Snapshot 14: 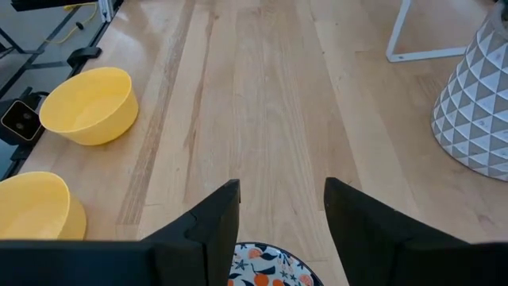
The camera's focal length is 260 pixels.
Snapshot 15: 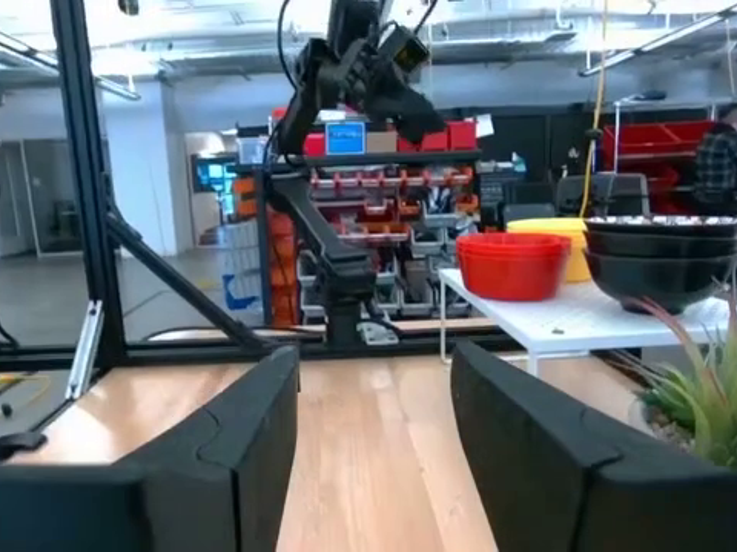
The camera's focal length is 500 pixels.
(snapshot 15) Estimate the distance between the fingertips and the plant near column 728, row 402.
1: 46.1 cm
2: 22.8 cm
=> 2
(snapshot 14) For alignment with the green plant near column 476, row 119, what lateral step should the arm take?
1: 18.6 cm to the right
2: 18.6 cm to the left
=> 1
